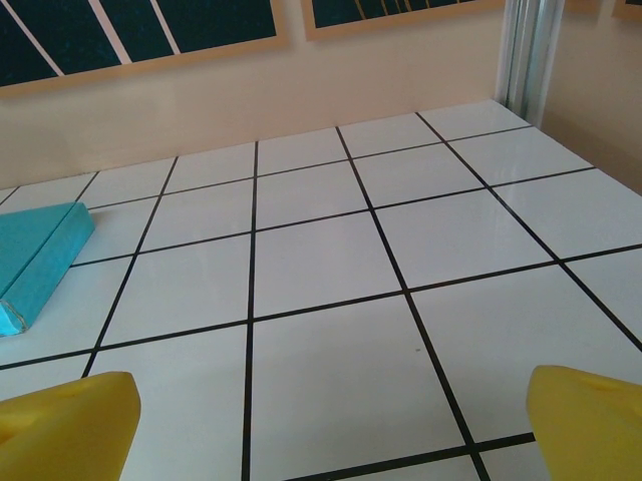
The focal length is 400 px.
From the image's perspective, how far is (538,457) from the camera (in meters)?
0.164

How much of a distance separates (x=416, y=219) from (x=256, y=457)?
8.03 inches

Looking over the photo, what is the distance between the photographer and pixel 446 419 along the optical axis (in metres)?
0.182

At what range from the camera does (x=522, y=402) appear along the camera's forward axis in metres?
0.183

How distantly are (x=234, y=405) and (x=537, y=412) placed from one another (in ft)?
0.510

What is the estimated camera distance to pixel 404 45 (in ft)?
1.453

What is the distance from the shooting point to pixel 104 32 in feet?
1.324

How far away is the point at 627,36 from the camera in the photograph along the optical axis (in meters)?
0.332

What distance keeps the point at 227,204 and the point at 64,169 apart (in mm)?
256

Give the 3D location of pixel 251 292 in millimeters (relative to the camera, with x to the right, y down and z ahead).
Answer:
(-47, 32, 272)

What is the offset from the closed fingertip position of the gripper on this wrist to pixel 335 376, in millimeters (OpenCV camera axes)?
(6, 35, 116)

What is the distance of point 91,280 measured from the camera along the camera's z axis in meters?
0.310

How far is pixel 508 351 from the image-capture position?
206 mm

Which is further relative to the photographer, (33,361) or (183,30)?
(183,30)

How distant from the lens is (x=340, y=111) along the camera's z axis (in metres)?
0.479

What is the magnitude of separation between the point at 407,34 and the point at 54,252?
0.410 metres

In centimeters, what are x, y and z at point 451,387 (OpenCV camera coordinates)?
(6.5, 7.0, 19.5)

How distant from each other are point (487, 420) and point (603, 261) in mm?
141

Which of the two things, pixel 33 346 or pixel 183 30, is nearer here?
pixel 33 346

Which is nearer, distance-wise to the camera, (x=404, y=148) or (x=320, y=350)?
(x=320, y=350)

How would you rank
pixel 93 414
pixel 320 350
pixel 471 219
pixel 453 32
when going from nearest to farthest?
pixel 93 414 → pixel 320 350 → pixel 471 219 → pixel 453 32

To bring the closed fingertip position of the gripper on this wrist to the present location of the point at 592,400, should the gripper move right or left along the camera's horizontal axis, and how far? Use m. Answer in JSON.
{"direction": "right", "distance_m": 0.047}

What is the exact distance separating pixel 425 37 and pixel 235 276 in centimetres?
34.7

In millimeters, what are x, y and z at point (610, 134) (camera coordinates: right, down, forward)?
(267, -101, 361)

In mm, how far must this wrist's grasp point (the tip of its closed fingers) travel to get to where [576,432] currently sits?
50

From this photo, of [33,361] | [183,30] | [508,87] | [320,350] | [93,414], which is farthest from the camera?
[508,87]

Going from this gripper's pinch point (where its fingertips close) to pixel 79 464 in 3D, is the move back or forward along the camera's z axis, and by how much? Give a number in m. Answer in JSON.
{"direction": "back", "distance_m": 0.020}
